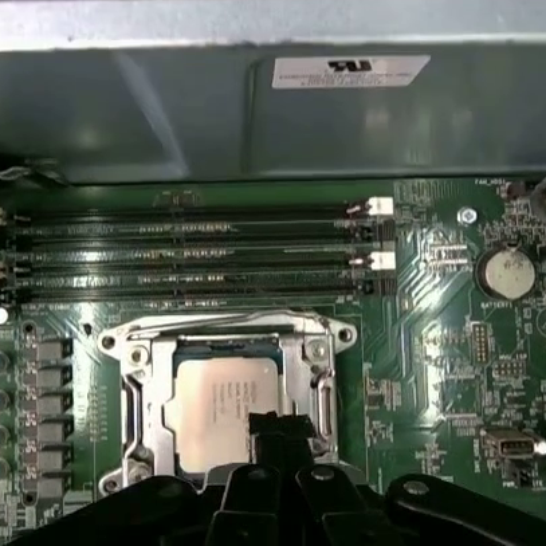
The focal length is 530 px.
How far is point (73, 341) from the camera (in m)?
0.210
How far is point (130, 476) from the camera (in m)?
0.201
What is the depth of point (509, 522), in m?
0.094
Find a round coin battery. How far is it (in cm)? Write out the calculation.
Location: (505, 274)
Endpoints: (476, 274), (535, 274)
Apparent size = 535 - 476 = 59 px
Physical size ≈ 2.3 cm
Distance from the camera = focal length * physical size / apparent size = 530 * 2.3 / 59 = 20.7 cm
